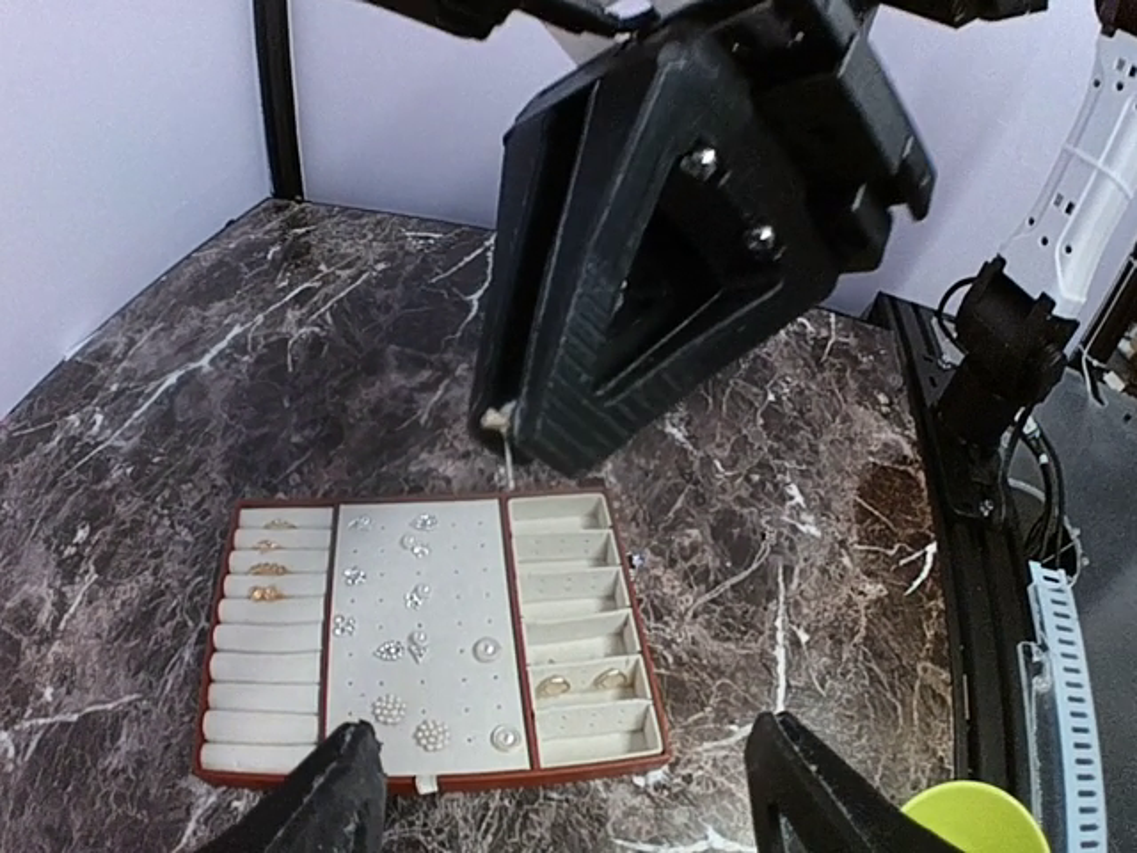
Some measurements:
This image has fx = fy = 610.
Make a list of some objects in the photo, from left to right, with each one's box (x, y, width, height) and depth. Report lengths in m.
- white jewelry tray: [195, 490, 475, 303]; 0.270 m
- silver earring: [332, 615, 23, 21]; 0.265 m
- silver earring: [373, 640, 32, 23]; 0.259 m
- silver earring: [407, 631, 21, 32]; 0.263 m
- silver earring: [414, 720, 35, 32]; 0.232 m
- silver earring: [473, 636, 28, 27]; 0.264 m
- silver earring: [490, 725, 32, 27]; 0.235 m
- gold ring: [537, 675, 35, 23]; 0.259 m
- gold ring: [593, 668, 36, 22]; 0.265 m
- yellow round object: [901, 780, 149, 73]; 0.196 m

